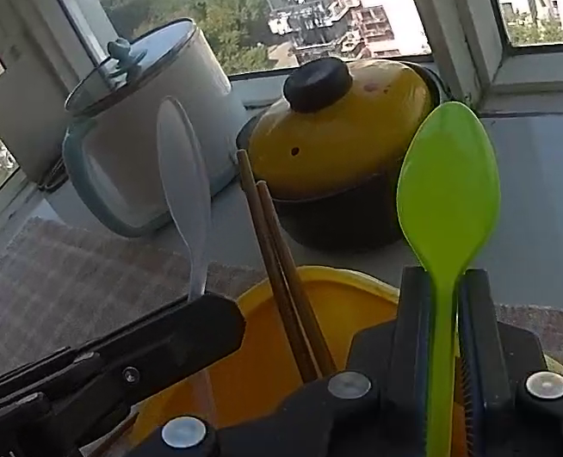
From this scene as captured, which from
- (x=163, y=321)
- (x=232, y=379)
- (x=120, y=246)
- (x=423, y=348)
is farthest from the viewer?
(x=120, y=246)

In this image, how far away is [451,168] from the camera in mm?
119

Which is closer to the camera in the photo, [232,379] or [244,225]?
[232,379]

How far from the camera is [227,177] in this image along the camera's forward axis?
54.3 cm

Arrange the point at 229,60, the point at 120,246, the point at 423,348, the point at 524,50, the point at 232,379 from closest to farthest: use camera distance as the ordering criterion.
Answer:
the point at 423,348 → the point at 232,379 → the point at 524,50 → the point at 120,246 → the point at 229,60

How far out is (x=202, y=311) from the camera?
0.153 metres

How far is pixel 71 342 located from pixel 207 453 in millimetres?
473

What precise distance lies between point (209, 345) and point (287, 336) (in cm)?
4.6

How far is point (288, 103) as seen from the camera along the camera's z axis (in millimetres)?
377

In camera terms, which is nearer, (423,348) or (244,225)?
(423,348)

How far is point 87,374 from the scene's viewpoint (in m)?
0.127

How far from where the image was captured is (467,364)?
0.290 ft

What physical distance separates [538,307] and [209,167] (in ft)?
1.138

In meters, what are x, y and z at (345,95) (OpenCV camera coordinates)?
(0.043, -0.091, 0.356)

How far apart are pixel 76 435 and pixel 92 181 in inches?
15.88

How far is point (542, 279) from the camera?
0.298m

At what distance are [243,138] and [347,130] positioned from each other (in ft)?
0.403

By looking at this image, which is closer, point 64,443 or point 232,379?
point 64,443

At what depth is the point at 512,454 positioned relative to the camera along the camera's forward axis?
0.219 ft

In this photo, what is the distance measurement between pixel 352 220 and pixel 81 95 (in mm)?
342

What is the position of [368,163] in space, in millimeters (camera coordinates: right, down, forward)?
(55, -41, 333)

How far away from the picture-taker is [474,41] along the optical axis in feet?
1.373

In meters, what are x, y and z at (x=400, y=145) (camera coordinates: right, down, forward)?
(0.077, -0.053, 0.333)
